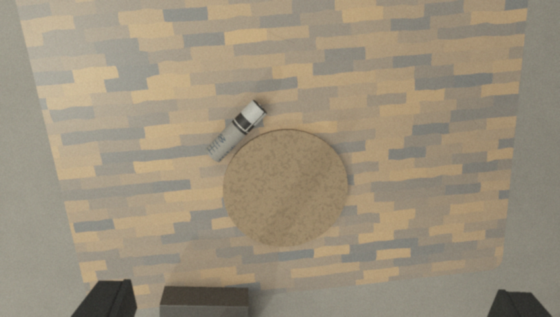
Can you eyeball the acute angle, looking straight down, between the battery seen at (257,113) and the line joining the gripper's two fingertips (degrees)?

47

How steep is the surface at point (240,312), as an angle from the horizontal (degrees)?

0

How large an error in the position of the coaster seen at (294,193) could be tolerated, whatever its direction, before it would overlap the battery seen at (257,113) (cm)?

0.5

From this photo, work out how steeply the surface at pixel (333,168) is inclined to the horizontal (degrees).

0

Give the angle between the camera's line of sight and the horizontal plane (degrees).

71

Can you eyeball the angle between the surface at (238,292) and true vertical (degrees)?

0

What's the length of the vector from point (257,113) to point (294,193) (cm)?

7.1

